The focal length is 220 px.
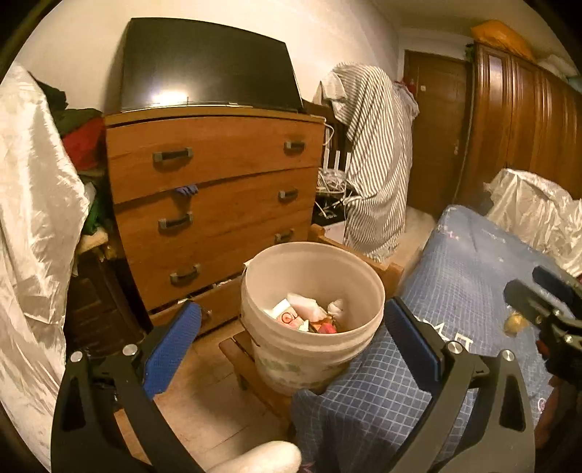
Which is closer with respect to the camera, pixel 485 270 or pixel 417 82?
pixel 485 270

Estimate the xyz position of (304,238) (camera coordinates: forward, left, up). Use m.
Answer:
(1.002, -0.044, 0.015)

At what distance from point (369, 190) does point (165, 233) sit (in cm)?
106.2

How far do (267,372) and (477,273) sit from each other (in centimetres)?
59.2

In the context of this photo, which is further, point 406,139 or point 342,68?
point 406,139

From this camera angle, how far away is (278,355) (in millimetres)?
282

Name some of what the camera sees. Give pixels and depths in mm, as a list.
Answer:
- dark screen (207, 66): 584 mm
- bucket (313, 262): 459 mm
- wooden stool (251, 368): 436 mm

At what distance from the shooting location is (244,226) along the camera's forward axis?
0.716 m

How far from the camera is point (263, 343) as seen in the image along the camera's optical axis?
0.285m

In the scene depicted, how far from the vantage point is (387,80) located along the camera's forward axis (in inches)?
45.13

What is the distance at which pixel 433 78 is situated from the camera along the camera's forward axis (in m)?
1.711

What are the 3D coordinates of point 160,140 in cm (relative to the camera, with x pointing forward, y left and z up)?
(39.9, 30.0, 22.7)

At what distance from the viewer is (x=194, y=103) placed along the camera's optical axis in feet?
1.874

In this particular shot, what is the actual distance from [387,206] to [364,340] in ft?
4.195

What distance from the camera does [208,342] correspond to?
0.746 meters

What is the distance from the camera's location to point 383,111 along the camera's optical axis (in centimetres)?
117.2

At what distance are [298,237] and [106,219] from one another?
741 millimetres

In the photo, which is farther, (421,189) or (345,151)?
(421,189)
